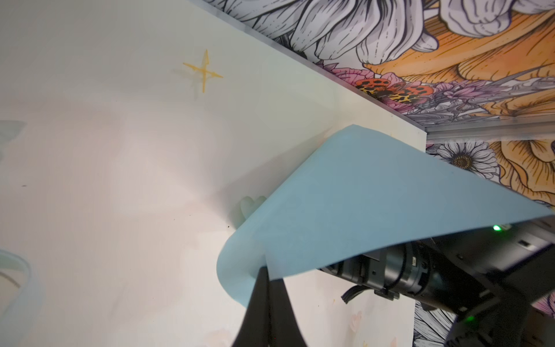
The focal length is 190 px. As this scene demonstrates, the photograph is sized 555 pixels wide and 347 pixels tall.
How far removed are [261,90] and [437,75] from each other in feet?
0.892

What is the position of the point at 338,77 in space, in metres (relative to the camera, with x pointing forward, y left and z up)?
(0.302, -0.102, 0.132)

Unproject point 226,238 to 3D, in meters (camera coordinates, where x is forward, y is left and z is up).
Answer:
(0.196, 0.046, -0.066)

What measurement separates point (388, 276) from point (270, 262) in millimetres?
138

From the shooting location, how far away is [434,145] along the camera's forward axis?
0.562 meters

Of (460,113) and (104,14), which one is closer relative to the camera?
(104,14)

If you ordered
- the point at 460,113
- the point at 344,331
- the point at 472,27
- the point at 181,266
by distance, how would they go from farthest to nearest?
the point at 460,113, the point at 344,331, the point at 472,27, the point at 181,266

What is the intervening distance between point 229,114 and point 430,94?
14.52 inches

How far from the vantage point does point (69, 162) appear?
5.09 inches

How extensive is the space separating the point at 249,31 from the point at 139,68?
0.118 metres

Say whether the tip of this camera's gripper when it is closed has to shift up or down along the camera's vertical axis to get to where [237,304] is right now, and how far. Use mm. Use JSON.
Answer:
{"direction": "down", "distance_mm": 83}

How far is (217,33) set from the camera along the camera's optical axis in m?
0.187

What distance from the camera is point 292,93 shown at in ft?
0.794

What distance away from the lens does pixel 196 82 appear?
17.6 cm

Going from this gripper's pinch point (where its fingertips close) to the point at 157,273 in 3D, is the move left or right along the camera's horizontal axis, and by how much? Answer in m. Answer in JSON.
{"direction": "left", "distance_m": 0.096}

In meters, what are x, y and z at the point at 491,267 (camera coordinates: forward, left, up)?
(0.163, -0.184, -0.077)

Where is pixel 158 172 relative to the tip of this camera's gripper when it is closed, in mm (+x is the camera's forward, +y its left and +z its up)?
(64, 93, 47)

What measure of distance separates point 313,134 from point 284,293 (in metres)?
0.217

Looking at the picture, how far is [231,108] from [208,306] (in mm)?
182

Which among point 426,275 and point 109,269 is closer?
point 109,269

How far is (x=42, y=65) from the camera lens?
4.80 inches

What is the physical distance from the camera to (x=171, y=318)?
6.64 inches

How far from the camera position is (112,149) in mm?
142

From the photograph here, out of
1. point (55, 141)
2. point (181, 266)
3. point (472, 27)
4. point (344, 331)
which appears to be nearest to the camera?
point (55, 141)

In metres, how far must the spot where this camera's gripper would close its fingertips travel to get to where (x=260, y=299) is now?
0.024

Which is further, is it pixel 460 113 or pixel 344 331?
pixel 460 113

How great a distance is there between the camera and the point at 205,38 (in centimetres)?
18.1
